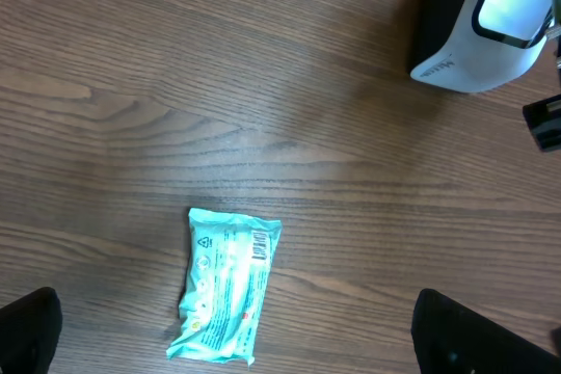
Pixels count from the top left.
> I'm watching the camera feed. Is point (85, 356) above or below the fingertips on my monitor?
Point (85, 356) appears below the fingertips in the shot.
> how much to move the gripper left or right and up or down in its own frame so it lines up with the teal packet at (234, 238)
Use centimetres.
Shift 0.2cm to the right and 9.2cm down.
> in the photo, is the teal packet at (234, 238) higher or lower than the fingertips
In the photo, the teal packet at (234, 238) appears higher than the fingertips.
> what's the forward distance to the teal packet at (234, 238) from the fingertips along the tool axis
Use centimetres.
16.8cm along the approach axis.
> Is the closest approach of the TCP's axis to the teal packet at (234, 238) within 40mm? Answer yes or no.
No.
